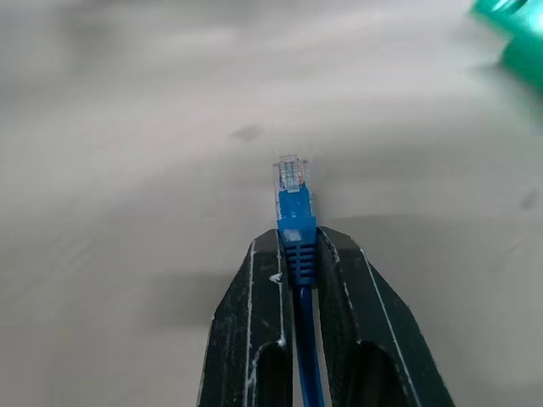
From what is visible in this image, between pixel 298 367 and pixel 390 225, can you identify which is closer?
pixel 298 367

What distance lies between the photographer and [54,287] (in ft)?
0.32

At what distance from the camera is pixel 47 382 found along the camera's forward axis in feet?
0.27

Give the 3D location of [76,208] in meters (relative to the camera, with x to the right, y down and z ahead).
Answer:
(-0.064, 0.002, 0.111)

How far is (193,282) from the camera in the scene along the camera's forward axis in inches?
3.86

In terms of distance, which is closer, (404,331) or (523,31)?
(404,331)

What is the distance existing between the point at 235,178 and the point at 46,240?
64 millimetres

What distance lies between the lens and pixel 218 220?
109mm

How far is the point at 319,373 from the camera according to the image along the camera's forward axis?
8.4 cm

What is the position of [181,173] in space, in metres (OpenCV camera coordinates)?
(-0.030, -0.011, 0.119)

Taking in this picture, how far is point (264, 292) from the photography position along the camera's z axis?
67 millimetres

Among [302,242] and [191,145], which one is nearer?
[302,242]

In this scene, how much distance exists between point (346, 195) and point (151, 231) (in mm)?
65

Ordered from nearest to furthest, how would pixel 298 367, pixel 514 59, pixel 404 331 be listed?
pixel 404 331, pixel 298 367, pixel 514 59

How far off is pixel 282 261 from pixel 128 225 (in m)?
0.06

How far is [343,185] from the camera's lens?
0.379ft

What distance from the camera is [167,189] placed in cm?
11.6

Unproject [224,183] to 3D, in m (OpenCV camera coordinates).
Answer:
(-0.015, -0.007, 0.117)

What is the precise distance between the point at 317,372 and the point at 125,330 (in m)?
0.05

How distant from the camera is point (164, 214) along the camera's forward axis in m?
0.11

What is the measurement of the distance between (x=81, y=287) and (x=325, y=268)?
7.1 centimetres

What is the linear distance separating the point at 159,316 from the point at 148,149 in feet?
0.20

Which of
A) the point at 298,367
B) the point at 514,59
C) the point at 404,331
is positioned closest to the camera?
the point at 404,331
